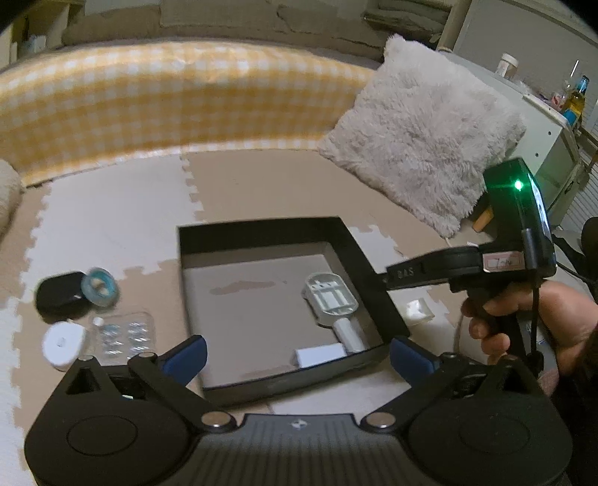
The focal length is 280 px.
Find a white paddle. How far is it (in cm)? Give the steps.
Location: (330, 300)
Edges: (318, 323), (357, 301)
Span in the image = √((357 − 318)² + (323 − 301)²) = 45 px
Real span ≈ 5.2 cm
Distance = focal length × real span / span in the image = 280 × 5.2 / 45 = 32.4 cm
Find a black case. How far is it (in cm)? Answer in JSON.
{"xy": [59, 295], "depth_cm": 22.0}
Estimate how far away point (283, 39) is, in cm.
118.6
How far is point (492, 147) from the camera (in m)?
0.412
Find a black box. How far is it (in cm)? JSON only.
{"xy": [350, 243], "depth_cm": 32.8}
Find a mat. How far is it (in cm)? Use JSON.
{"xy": [113, 209], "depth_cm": 35.8}
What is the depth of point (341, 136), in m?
0.570
